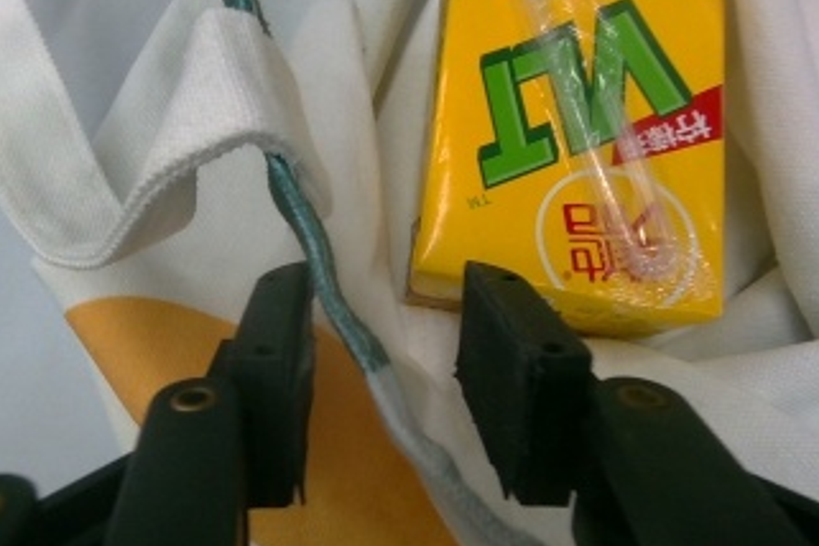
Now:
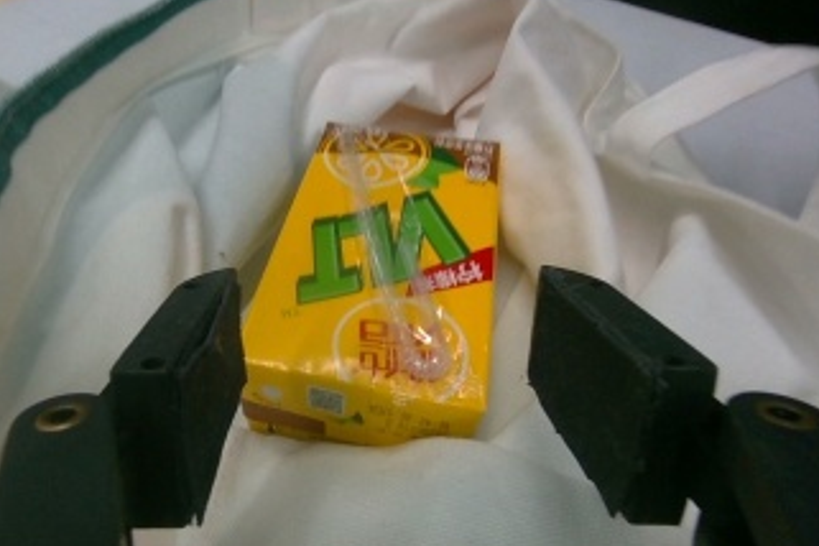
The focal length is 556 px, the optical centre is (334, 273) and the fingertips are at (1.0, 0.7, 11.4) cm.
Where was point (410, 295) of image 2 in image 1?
[618, 164]
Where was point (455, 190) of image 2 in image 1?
out of view
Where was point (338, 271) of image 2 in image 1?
[523, 135]
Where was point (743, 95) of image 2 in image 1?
out of view
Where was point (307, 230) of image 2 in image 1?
[476, 75]
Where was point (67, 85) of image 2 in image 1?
out of view
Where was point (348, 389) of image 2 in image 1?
[560, 295]
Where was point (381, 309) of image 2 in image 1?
[585, 187]
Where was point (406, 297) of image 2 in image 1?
[614, 166]
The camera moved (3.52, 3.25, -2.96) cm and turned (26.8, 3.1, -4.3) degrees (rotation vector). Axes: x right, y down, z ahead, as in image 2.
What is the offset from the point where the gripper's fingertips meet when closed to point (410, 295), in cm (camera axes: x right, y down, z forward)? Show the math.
In image 1: (618, 164)
Lens distortion: small
With the camera's turn undone = (618, 164) rotated by (-26.8, -3.1, 4.3) degrees = (585, 450)
Disparity in x = 585 - 410 = 175 px
Pixels from centre = 585 - 334 = 251 px
Depth = (focal length × move right - pixels from centre × move ahead) / disparity = (556 × 3.52 - 251 × (-2.96)) / 175 = (1957.12 - (-742.96)) / 175 = 2700.08 / 175 = 15.4 cm
Right of the camera = (x - centre x) × depth / focal length = (410 - 334) × 15.4 / 556 = 2.1 cm
Down from the camera = (y - centre y) × depth / focal length = (295 - 273) × 15.4 / 556 = 0.6 cm
From the fingertips = (right, down, depth) - fingertips = (2.1, 0.6, 15.4) - (1.0, 0.7, 11.4) = (1.1, -0.1, 4.0) cm
Between the fingers? no
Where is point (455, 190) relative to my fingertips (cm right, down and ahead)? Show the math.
In image 1: out of view, so can't triangulate
Depth by eye ≈ 17.8 cm
Right of the camera = (x - centre x) × depth / focal length = (455 - 334) × 17.8 / 556 = 3.9 cm
Down from the camera = (y - centre y) × depth / focal length = (190 - 273) × 17.8 / 556 = -2.7 cm
From the fingertips = (right, down, depth) - fingertips = (3.9, -2.7, 17.8) - (1.0, 0.7, 11.4) = (2.9, -3.4, 6.4) cm
Between the fingers? no
